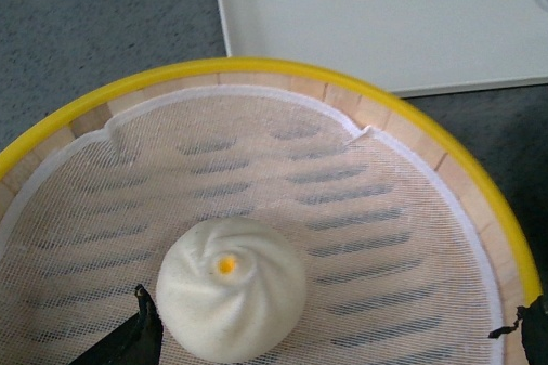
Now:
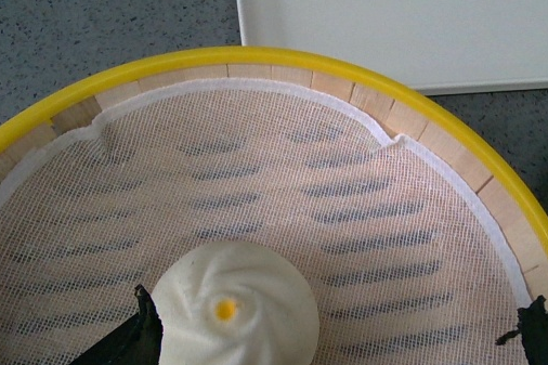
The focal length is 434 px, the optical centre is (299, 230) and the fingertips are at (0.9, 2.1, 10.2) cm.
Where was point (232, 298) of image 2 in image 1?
[231, 255]
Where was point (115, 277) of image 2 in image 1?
[128, 257]
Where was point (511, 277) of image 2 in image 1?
[469, 238]
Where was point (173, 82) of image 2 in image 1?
[173, 90]
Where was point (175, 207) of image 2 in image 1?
[178, 197]
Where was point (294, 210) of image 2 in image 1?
[281, 195]
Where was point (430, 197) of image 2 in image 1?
[398, 179]
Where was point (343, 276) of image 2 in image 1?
[327, 248]
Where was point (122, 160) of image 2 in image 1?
[130, 160]
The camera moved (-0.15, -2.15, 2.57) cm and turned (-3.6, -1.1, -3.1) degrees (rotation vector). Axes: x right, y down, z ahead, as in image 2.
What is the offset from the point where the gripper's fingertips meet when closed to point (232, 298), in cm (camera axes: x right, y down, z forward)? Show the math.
Same point in image 1: (231, 255)
Lens distortion: small
With the camera's turn undone = (231, 255) rotated by (3.6, 1.1, 3.1) degrees = (239, 224)
Disparity in y = 224 - 298 = -74 px
Pixels from centre = 224 - 230 = -6 px
Depth = (focal length * move down - pixels from centre * move ahead) / disparity = (434 * (-2.15) - (-6) * 2.57) / (-74) = (-933.1 - (-15.42)) / (-74) = -917.68 / (-74) = 12.4 cm
Right of the camera = (x - centre x) * depth / focal length = (232 - 299) * 12.4 / 434 = -1.9 cm
Down from the camera = (y - centre y) * depth / focal length = (298 - 230) * 12.4 / 434 = 1.9 cm
From the fingertips = (right, down, depth) - fingertips = (-1.9, 1.9, 12.4) - (0.9, 2.1, 10.2) = (-2.8, -0.2, 2.2) cm
Between the fingers? no
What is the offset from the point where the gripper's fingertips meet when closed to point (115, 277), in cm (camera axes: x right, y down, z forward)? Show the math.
Same point in image 1: (128, 257)
Lens distortion: small
With the camera's turn undone = (128, 257) rotated by (3.6, 1.1, 3.1) degrees = (137, 221)
Disparity in y = 221 - 277 = -56 px
Pixels from centre = 221 - 230 = -9 px
Depth = (focal length * move down - pixels from centre * move ahead) / disparity = (434 * (-2.15) - (-9) * 2.57) / (-56) = (-933.1 - (-23.13)) / (-56) = -909.97 / (-56) = 16.2 cm
Right of the camera = (x - centre x) * depth / focal length = (115 - 299) * 16.2 / 434 = -6.9 cm
Down from the camera = (y - centre y) * depth / focal length = (277 - 230) * 16.2 / 434 = 1.8 cm
From the fingertips = (right, down, depth) - fingertips = (-6.9, 1.8, 16.2) - (0.9, 2.1, 10.2) = (-7.8, -0.3, 6.0) cm
Between the fingers? no
